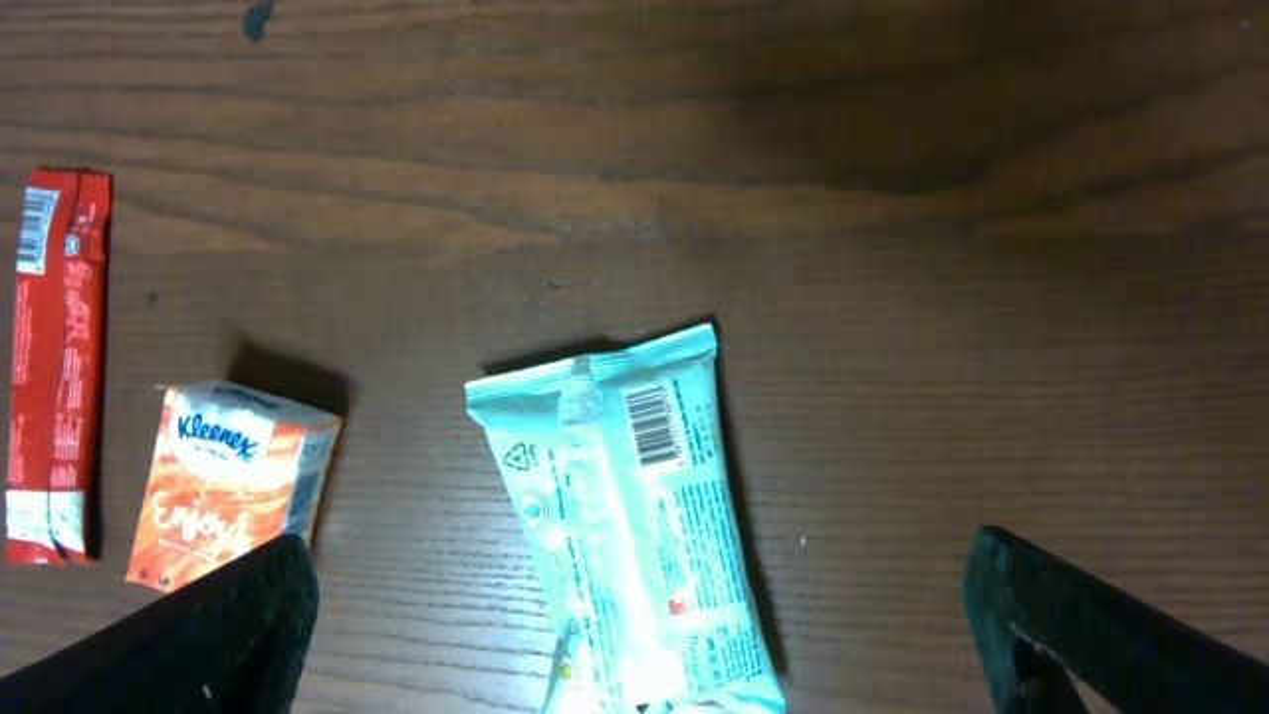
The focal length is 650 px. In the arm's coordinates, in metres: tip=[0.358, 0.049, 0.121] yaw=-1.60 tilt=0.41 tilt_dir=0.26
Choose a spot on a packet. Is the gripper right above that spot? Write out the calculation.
Packet: at (597, 419)
Spot straight below the gripper: (673, 452)
Offset right in the picture ≈ -0.024 m
Offset up in the picture ≈ 0.010 m
Picture right, in the arm's axes = (cos(yaw), sin(yaw)) = (cos(-1.60), sin(-1.60)) = (-0.029, -1.000)
Picture up, in the arm's axes = (-sin(yaw), cos(yaw)) = (1.000, -0.029)
Move = offset right × picture right + offset up × picture up = -0.024 × (-0.029, -1.000) + 0.010 × (1.000, -0.029) = (0.011, 0.024) m
New position = tip + move = (0.358, 0.049) + (0.011, 0.024) = (0.369, 0.073) m
Length of the move = √(0.011² + 0.024²) = 0.026 m
Lined up (within 0.02 m)? 0.026 ≥ 0.02, so no
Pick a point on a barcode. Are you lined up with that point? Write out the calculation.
Barcode: at (42, 199)
Spot straight below the gripper: (673, 452)
Offset right in the picture ≈ -0.239 m
Offset up in the picture ≈ 0.087 m
Picture right, in the arm's axes = (cos(yaw), sin(yaw)) = (cos(-1.60), sin(-1.60)) = (-0.029, -1.000)
Picture up, in the arm's axes = (-sin(yaw), cos(yaw)) = (1.000, -0.029)
Move = offset right × picture right + offset up × picture up = -0.239 × (-0.029, -1.000) + 0.087 × (1.000, -0.029) = (0.094, 0.236) m
New position = tip + move = (0.358, 0.049) + (0.094, 0.236) = (0.452, 0.285) m
Length of the move = √(0.094² + 0.236²) = 0.254 m
Lined up (within 0.02 m)? 0.254 ≥ 0.02, so no
